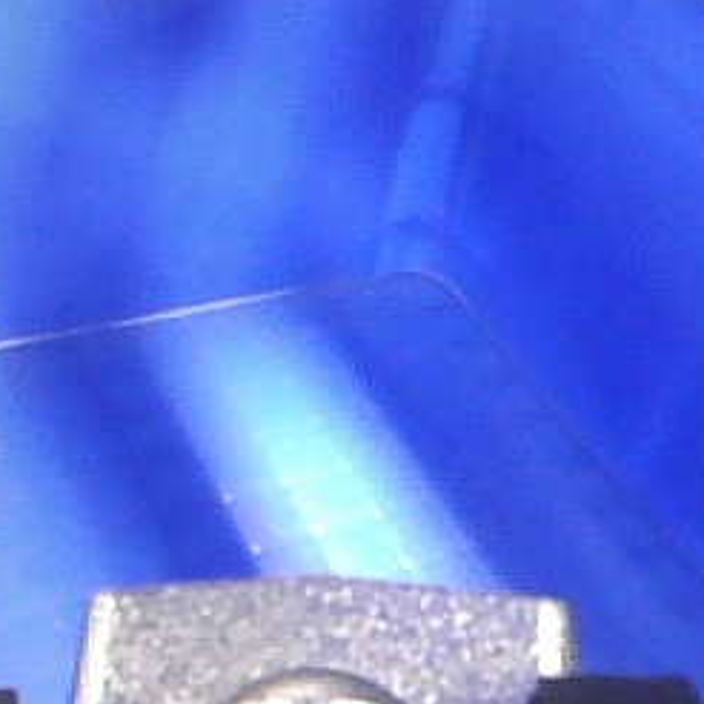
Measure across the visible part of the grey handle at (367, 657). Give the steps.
Physical size ≈ 4.4 cm
Edge pixels: (83, 646), (572, 665)
Size in the image = sqrt((572 - 83)^2 + (665 - 646)^2) = 489 px
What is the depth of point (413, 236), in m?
0.516
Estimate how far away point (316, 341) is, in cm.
50.0
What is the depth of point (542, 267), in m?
0.483
